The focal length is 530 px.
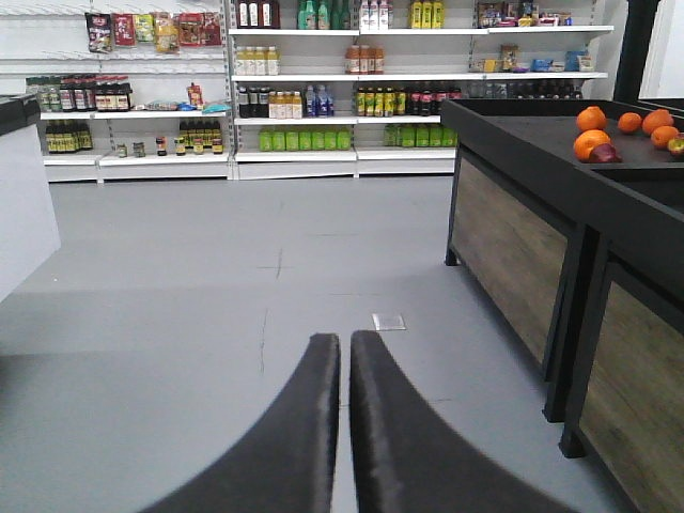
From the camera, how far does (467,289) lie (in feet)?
7.539

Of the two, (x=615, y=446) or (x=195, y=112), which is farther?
(x=195, y=112)

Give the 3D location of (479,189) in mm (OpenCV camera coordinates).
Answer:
(541, -192, 2057)

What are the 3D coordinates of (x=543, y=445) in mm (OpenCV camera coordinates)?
(548, 555, 1435)

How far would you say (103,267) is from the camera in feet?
8.300

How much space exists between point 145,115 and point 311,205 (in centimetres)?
142.7

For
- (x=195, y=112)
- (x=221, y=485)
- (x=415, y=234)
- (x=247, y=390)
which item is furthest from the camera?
(x=195, y=112)

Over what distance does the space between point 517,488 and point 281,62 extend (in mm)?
4296

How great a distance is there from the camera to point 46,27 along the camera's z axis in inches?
152.18

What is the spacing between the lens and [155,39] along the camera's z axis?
3928 mm

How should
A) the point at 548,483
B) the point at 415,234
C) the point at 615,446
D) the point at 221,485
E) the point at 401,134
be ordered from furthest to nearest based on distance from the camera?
1. the point at 401,134
2. the point at 415,234
3. the point at 548,483
4. the point at 615,446
5. the point at 221,485

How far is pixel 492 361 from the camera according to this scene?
5.896ft

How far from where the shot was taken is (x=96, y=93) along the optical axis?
3.797m

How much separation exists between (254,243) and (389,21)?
81.09 inches

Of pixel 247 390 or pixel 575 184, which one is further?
pixel 247 390

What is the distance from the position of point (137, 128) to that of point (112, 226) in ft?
4.275

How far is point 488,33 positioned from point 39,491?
3866mm

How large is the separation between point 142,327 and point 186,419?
592 millimetres

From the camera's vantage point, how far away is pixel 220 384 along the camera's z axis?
169.6 centimetres

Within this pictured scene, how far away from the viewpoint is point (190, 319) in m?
2.080

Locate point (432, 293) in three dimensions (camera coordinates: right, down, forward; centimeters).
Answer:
(39.7, 23.3, 227.1)

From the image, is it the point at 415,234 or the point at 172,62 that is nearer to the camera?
the point at 415,234

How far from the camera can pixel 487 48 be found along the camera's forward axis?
4177 millimetres
